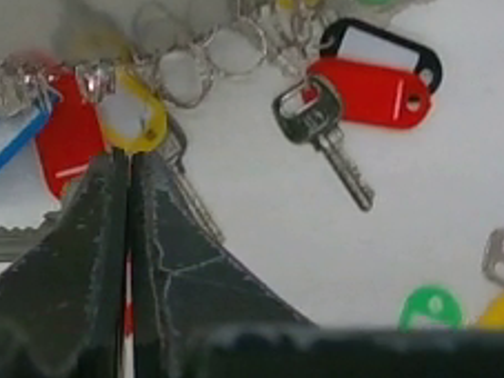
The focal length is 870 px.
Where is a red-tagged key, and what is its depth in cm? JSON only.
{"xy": [387, 98], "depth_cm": 31.6}
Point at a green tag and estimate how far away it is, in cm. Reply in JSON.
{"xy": [431, 305], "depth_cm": 30.9}
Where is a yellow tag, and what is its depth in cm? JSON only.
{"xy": [129, 112], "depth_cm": 29.2}
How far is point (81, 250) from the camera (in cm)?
9.8
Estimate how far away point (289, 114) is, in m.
0.31
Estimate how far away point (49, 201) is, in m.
0.29
